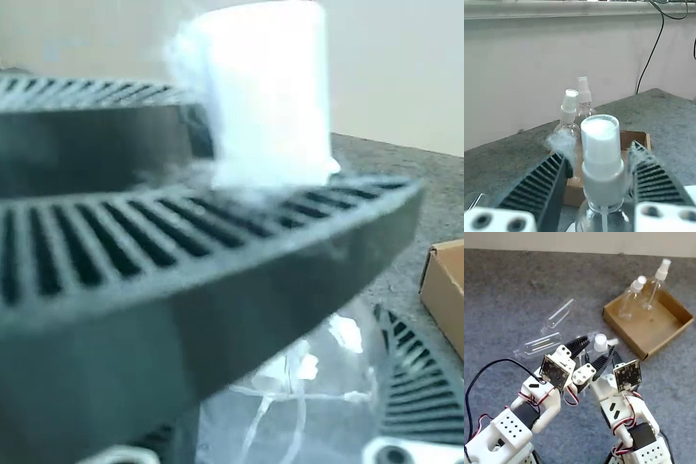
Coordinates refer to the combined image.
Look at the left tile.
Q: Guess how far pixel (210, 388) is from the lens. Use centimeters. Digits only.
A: 5.0
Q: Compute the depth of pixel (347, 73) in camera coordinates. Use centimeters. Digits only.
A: 43.6
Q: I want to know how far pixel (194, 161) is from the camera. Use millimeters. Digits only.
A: 95
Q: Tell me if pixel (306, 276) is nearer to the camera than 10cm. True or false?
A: true
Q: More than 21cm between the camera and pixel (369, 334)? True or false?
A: false
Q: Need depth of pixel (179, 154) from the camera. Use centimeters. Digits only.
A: 9.4
